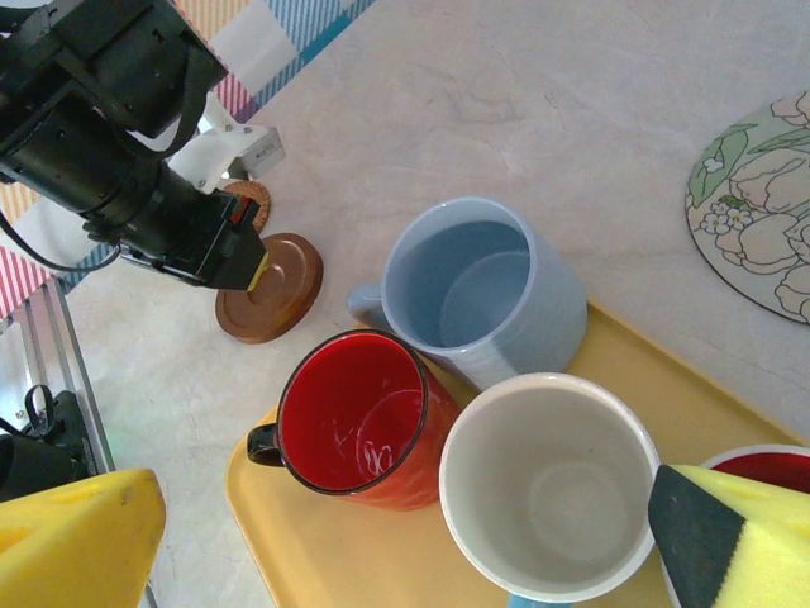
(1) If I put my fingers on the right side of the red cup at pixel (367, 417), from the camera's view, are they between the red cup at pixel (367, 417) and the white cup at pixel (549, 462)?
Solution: Yes
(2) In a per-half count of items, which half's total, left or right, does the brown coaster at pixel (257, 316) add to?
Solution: Left
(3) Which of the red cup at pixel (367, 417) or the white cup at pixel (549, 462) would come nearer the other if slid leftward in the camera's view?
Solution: The white cup
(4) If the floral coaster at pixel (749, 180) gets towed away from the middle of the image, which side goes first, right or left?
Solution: Right
